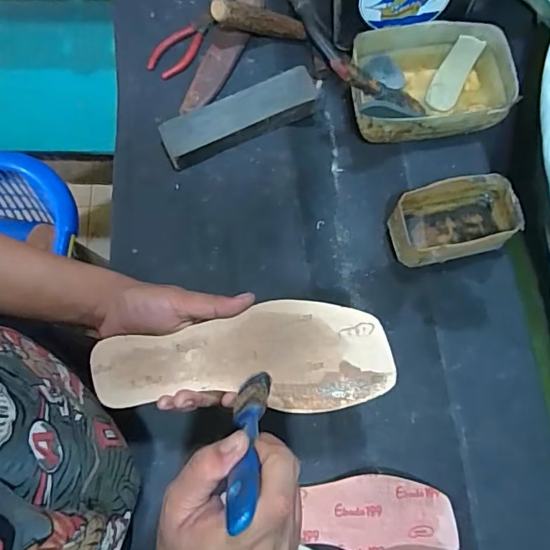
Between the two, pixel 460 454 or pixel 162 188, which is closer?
pixel 460 454

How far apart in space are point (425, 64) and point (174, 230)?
14.93 inches

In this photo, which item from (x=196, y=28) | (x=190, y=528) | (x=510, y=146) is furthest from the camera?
(x=510, y=146)

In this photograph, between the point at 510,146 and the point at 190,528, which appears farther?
the point at 510,146

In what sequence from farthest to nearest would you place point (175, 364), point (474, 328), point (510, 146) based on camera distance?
point (510, 146) > point (474, 328) > point (175, 364)

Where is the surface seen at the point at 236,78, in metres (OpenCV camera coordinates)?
(-0.051, -0.259, 0.669)

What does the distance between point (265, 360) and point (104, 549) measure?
17.8cm

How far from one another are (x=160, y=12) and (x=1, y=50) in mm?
502

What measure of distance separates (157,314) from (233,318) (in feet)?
0.203

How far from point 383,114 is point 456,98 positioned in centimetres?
14.9

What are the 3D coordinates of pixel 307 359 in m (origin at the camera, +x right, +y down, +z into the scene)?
(0.025, 0.066, 0.400)

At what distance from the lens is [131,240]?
60.3 cm

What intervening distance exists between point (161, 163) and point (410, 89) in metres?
0.330

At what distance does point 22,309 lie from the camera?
426 millimetres

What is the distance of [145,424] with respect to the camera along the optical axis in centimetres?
54.1

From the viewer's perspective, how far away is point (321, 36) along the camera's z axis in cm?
68.2

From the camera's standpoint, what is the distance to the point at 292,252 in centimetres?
59.5

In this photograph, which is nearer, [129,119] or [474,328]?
[474,328]

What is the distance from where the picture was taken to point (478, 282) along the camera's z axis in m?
0.570

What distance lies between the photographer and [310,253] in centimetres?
60.4

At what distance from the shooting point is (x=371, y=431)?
56.0cm

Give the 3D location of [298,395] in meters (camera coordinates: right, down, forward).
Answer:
(0.019, 0.095, 0.399)

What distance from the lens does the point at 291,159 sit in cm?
62.4
